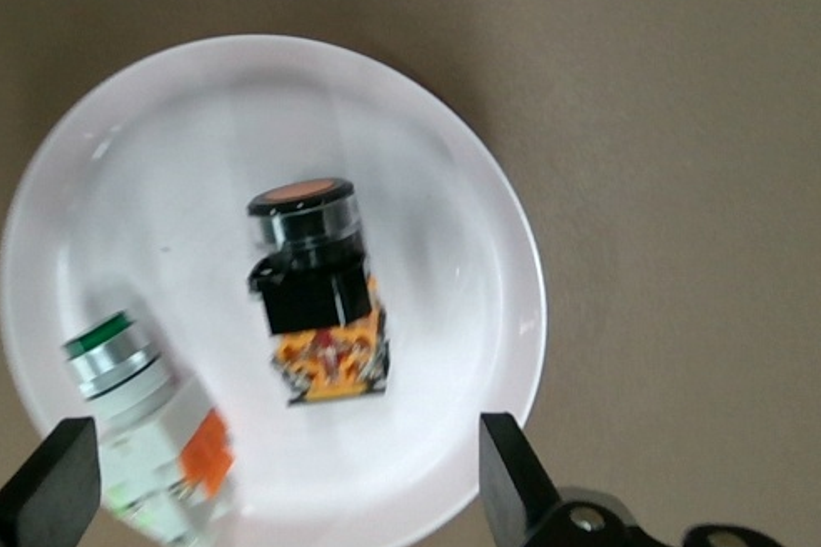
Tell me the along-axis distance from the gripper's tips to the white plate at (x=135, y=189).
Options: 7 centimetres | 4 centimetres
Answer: 7 centimetres
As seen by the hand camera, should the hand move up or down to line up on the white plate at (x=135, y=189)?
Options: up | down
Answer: up
